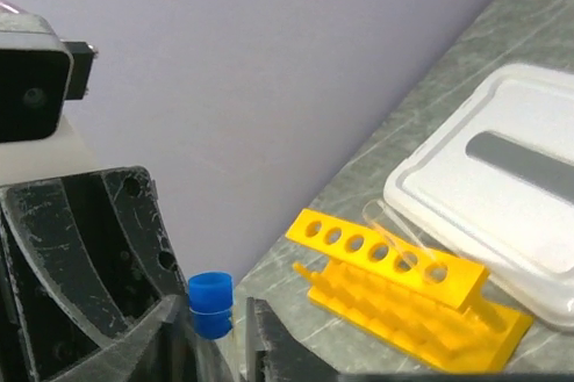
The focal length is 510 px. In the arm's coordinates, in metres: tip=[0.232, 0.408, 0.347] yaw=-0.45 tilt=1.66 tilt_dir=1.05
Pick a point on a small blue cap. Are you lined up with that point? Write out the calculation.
Small blue cap: at (210, 285)
Spot straight below the gripper: (216, 310)
Offset right in the picture ≈ 0.007 m
Offset up in the picture ≈ 0.000 m
Picture right, in the arm's axes = (cos(yaw), sin(yaw)) = (cos(-0.45), sin(-0.45)) = (0.900, -0.435)
Picture up, in the arm's axes = (-sin(yaw), cos(yaw)) = (0.435, 0.900)
Move = offset right × picture right + offset up × picture up = 0.007 × (0.900, -0.435) + 0.000 × (0.435, 0.900) = (0.006, -0.003) m
Goal = tip + move = (0.232, 0.408) + (0.006, -0.003) = (0.238, 0.405) m
Length of the move = √(0.006² + (-0.003)²) = 0.007 m
Lined up (within 0.02 m)? 0.007 < 0.02, so yes
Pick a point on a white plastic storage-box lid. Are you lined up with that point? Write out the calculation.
White plastic storage-box lid: at (560, 182)
Spot straight below the gripper: (216, 310)
Offset right in the picture ≈ 0.126 m
Offset up in the picture ≈ 0.274 m
Picture right, in the arm's axes = (cos(yaw), sin(yaw)) = (cos(-0.45), sin(-0.45)) = (0.900, -0.435)
Picture up, in the arm's axes = (-sin(yaw), cos(yaw)) = (0.435, 0.900)
Move = offset right × picture right + offset up × picture up = 0.126 × (0.900, -0.435) + 0.274 × (0.435, 0.900) = (0.233, 0.192) m
Goal = tip + move = (0.232, 0.408) + (0.233, 0.192) = (0.465, 0.600) m
Length of the move = √(0.233² + 0.192²) = 0.302 m
Lined up (within 0.02 m)? 0.302 ≥ 0.02, so no
